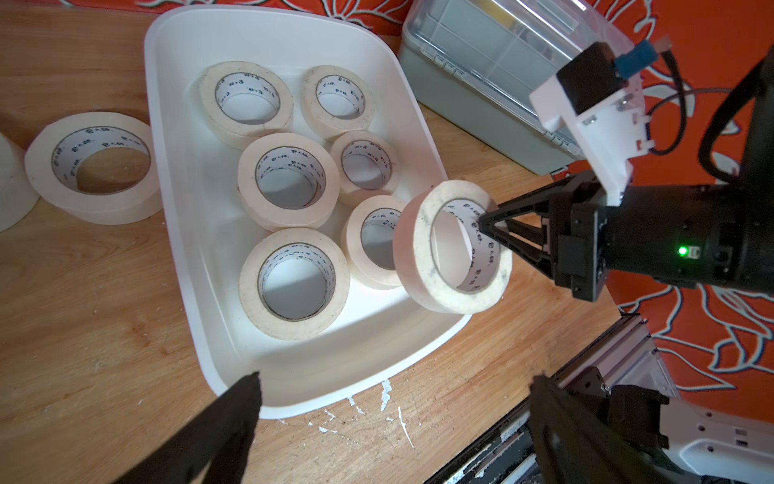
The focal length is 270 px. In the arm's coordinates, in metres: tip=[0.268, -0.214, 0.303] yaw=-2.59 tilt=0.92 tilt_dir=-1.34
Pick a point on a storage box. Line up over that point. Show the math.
Storage box: pixel (188, 209)
Going straight down, the gripper lands at: (306, 362)
Error right in the picture ≈ -0.139 m
Error up in the picture ≈ 0.140 m
Picture right, in the arm's axes = (cos(yaw), sin(yaw)) = (cos(-2.59), sin(-2.59)) = (-0.852, -0.524)
Picture up, in the arm's axes = (-sin(yaw), cos(yaw)) = (0.524, -0.852)
Move = error right × picture right + error up × picture up = -0.139 × (-0.852, -0.524) + 0.140 × (0.524, -0.852) = (0.192, -0.046) m
New position = tip + move = (0.268, -0.214) + (0.192, -0.046) = (0.460, -0.260) m
Length of the move = √(0.192² + (-0.046)²) = 0.197 m
Lined up already (within 0.02 m)? 0.197 ≥ 0.02, so no
